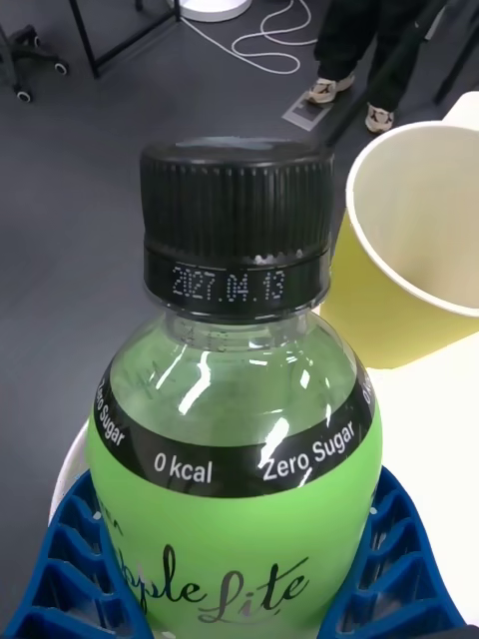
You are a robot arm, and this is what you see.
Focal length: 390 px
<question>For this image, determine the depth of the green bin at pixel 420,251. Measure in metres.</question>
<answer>0.49 m</answer>
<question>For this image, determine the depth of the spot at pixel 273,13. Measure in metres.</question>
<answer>2.13 m</answer>
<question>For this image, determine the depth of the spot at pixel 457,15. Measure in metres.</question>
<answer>2.16 m</answer>
